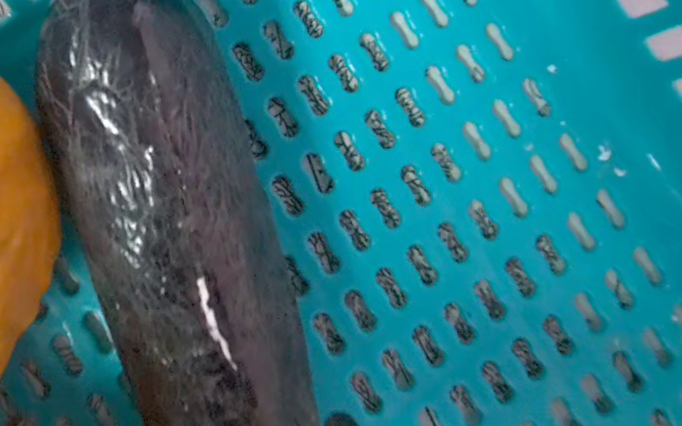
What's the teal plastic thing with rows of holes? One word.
Basket
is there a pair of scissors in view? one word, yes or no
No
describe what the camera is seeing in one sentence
A long dark purple item that looks like an eggplant in shiny clear wrap lies in a teal plastic basket with slotted holes, with part of an orange object at the left edge.
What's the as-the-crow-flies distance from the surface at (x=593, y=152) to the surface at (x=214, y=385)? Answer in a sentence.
From the surface at (x=593, y=152) to the surface at (x=214, y=385) it is 10.7 centimetres.
